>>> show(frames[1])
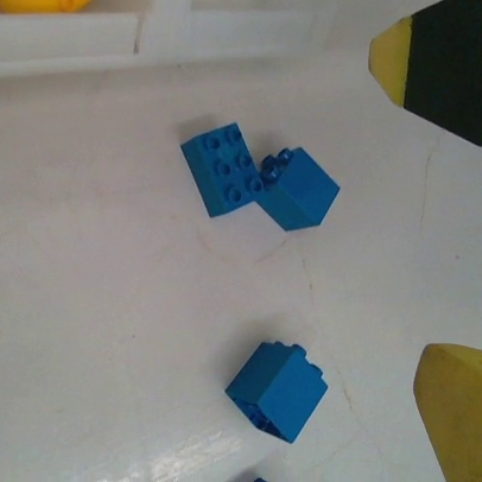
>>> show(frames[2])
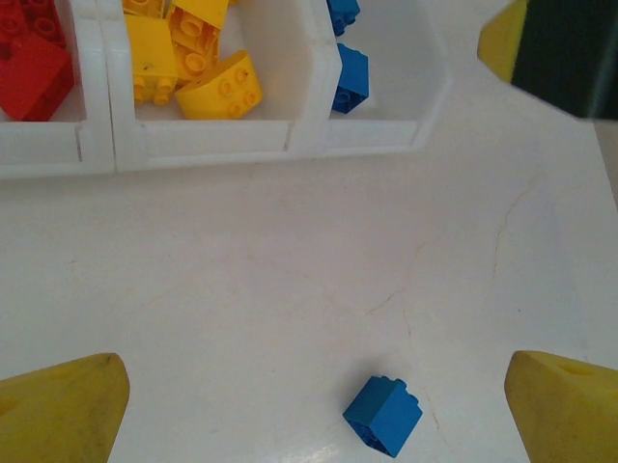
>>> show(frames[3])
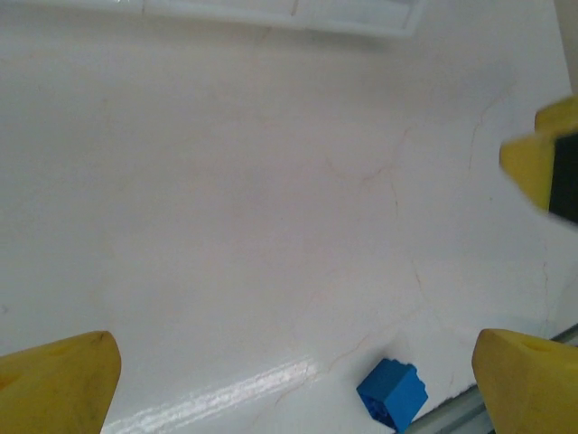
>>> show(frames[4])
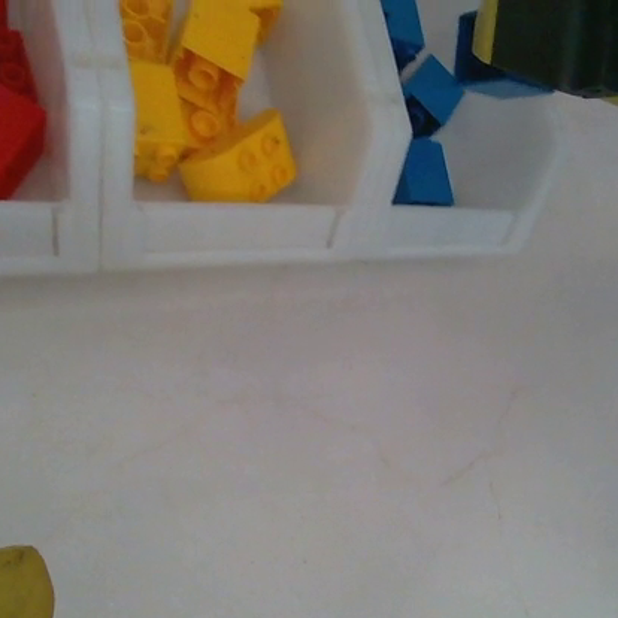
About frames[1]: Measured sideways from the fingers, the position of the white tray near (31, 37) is 67 mm to the left.
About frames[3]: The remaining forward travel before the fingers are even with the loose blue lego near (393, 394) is 112 mm.
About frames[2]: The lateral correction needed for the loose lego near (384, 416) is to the right.
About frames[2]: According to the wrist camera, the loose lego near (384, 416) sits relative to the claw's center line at 152 mm down.
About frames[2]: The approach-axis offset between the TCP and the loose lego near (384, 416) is 107 mm.
